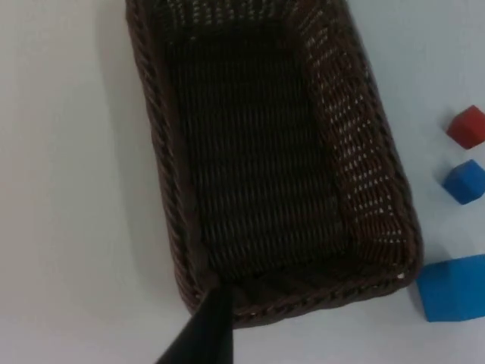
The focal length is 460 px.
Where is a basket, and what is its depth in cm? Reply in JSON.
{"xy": [379, 145], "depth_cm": 37.8}
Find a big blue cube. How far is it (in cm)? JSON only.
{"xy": [454, 288], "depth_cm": 40.0}
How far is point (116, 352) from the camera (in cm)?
34.6
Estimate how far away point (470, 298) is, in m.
0.40
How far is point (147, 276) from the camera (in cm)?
36.8
